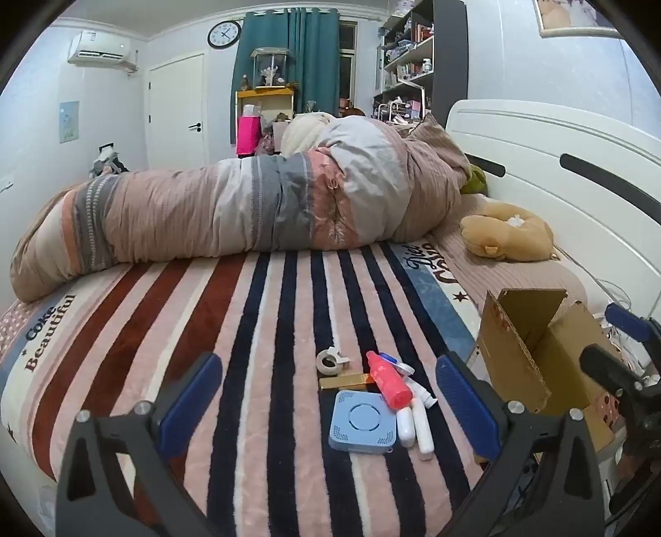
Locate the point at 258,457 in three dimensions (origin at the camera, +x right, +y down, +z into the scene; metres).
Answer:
(-0.084, 0.211, 0.238)

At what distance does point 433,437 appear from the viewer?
0.865ft

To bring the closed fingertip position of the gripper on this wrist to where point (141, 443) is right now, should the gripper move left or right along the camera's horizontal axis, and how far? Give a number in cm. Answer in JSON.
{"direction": "left", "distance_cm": 5.2}

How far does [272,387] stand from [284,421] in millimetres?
59

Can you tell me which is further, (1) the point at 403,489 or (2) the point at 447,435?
(2) the point at 447,435

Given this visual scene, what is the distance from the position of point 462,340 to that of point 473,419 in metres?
0.398

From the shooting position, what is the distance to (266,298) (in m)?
0.508

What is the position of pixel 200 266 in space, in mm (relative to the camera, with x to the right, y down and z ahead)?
(-327, -35, 588)

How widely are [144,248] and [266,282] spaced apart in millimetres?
345

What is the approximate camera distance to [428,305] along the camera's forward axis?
0.504m

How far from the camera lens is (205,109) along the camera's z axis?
2.191 m

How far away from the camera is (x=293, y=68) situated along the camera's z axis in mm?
2001

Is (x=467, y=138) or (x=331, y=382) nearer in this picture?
(x=331, y=382)

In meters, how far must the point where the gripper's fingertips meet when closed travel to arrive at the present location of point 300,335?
0.303

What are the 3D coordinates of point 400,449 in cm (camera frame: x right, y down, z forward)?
(8.7, 20.9, 25.3)

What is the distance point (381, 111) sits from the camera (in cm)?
199.6

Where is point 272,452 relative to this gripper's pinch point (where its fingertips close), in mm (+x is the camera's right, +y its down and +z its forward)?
(-68, 172, 117)

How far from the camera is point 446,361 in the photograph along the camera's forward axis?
0.098 meters

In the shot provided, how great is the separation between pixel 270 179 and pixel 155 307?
1.313ft

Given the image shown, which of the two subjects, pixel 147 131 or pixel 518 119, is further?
pixel 147 131

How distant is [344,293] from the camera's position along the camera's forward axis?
0.534 metres

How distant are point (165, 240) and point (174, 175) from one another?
7.07 inches

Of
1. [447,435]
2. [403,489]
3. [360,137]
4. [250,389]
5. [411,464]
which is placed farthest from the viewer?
[360,137]

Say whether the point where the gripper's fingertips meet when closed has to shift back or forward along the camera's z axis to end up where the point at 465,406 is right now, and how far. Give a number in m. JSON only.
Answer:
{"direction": "back", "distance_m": 0.054}

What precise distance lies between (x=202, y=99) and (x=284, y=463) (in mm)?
3297

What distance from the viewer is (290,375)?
0.352 m

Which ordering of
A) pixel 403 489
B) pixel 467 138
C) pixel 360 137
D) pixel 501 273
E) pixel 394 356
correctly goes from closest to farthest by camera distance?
1. pixel 403 489
2. pixel 394 356
3. pixel 501 273
4. pixel 360 137
5. pixel 467 138
